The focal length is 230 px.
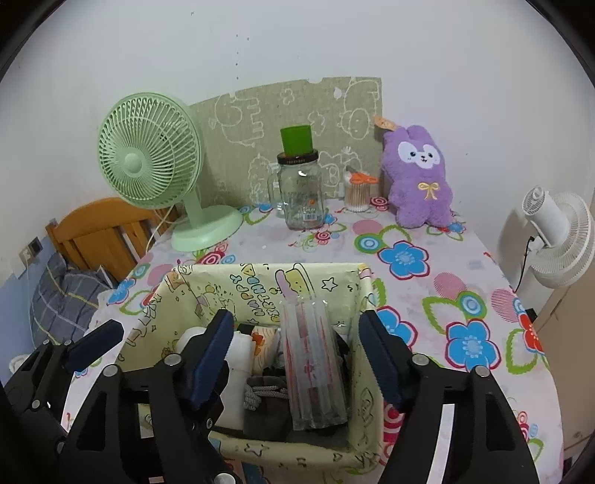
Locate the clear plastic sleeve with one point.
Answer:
(316, 357)

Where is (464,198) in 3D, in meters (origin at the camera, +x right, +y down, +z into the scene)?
(0.448, -0.150, 0.475)

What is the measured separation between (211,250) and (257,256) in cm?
10.8

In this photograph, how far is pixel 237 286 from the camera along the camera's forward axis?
0.211 meters

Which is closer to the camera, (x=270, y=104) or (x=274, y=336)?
(x=274, y=336)

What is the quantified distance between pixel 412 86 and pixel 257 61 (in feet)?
1.096

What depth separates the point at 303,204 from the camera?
389 mm

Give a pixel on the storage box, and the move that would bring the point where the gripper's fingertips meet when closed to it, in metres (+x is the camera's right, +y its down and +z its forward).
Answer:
(208, 282), offset (-0.088, -0.009, 0.088)

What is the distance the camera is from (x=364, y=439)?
0.092 metres

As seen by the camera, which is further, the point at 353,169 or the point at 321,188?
the point at 353,169

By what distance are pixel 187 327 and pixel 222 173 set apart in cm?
41.2

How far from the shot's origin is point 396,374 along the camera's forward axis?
6.7 cm

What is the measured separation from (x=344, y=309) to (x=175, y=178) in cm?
31.2

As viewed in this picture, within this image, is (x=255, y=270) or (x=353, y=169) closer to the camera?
(x=255, y=270)

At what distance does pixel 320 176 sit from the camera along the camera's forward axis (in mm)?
379

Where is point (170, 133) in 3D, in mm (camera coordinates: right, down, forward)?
(-182, -177, 262)

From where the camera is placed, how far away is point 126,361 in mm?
135

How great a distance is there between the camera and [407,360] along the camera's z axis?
7.2cm

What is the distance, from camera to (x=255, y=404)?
0.136 metres
